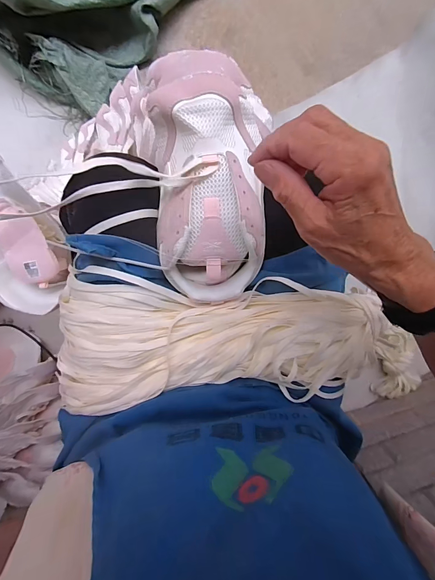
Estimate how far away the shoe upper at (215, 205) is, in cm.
34.4
